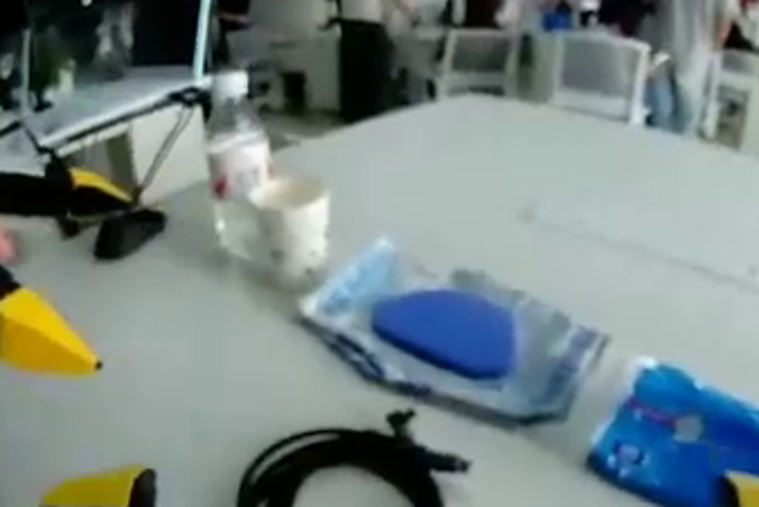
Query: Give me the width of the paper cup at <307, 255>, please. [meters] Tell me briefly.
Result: The paper cup at <307, 255> is approximately 0.055 meters in width.
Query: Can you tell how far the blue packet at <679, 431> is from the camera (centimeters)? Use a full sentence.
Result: The blue packet at <679, 431> is at a depth of 24.0 centimeters.
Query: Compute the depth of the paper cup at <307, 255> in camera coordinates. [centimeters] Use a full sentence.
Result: Seen from the camera, the paper cup at <307, 255> lies at a depth of 38.1 centimeters.
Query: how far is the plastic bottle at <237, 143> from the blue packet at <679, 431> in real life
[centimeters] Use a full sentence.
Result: The segment joining the blue packet at <679, 431> and the plastic bottle at <237, 143> has a length of 40.1 centimeters.
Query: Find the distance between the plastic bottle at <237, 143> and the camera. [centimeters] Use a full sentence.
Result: Looking through the camera, the plastic bottle at <237, 143> is about 38.5 centimeters away.
